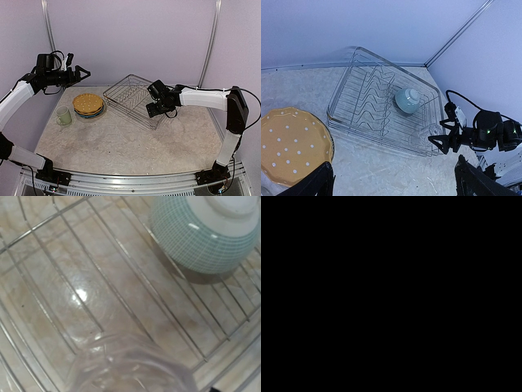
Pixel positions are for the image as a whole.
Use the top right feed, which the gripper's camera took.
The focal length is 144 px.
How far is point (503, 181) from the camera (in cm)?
63.3
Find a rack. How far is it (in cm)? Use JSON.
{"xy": [363, 123], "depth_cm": 47.0}
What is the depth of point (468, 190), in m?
0.075
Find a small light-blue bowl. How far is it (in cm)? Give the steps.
Pixel: (408, 100)
Edges: (407, 88), (407, 113)
Apparent size = 113 − 88 = 25 px
True size ≈ 9.6 cm
Distance = focal length × true size / apparent size = 144 × 9.6 / 25 = 55.3 cm
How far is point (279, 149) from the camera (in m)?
0.233
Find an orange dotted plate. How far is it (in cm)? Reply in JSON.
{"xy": [289, 143], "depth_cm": 26.0}
